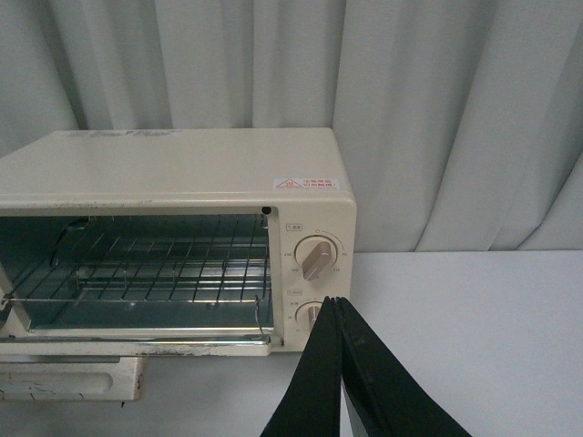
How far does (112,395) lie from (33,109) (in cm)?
38.8

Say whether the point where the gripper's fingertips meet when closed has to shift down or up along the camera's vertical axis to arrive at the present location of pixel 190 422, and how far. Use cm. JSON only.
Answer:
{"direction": "down", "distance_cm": 16.6}

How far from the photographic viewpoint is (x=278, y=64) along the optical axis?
41.2 centimetres

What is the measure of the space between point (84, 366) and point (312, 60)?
37.0 centimetres

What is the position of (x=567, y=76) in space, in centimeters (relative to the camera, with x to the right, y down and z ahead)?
(31.7, -16.9, 41.4)

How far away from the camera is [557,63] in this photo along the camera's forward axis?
38.9 cm

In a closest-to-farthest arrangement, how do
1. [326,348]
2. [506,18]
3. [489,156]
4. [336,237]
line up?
[326,348] < [336,237] < [506,18] < [489,156]

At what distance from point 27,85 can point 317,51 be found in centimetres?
34.1

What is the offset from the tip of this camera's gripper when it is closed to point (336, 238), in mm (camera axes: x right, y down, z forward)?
(29, -9, 199)

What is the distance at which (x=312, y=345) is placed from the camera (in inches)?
3.08

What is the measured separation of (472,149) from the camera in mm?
448

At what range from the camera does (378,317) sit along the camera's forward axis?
0.456 meters

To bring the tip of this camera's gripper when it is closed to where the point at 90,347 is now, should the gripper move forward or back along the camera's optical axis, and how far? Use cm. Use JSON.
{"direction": "forward", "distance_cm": 12.4}

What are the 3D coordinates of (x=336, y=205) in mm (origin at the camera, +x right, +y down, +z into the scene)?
(35, -14, 285)

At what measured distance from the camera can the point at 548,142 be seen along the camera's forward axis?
0.461 meters

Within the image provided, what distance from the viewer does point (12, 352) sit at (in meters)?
0.223

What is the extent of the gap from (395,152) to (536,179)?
203 millimetres

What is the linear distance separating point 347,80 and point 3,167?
36.7cm

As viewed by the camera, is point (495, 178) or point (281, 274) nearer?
point (281, 274)

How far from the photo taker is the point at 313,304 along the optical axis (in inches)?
13.22

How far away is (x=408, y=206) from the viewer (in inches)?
20.61

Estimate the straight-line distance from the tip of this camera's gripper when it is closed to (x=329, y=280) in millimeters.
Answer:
225

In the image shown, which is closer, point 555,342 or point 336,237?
point 336,237

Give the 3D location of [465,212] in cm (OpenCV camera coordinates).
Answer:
(24.6, -1.5, 51.2)

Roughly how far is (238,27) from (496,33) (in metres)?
0.274

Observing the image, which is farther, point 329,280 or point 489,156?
point 489,156

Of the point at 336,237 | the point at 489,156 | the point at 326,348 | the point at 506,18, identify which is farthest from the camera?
the point at 489,156
